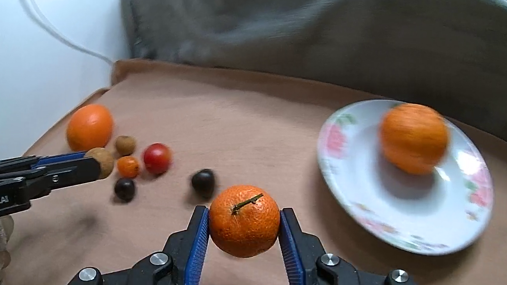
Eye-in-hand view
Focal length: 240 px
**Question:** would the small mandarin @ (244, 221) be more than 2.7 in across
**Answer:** no

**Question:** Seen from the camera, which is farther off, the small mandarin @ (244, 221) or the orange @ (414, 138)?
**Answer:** orange

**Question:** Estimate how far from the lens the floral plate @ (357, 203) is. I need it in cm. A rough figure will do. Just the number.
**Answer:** 16

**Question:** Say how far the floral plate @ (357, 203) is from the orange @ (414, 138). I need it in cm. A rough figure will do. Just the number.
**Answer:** 7

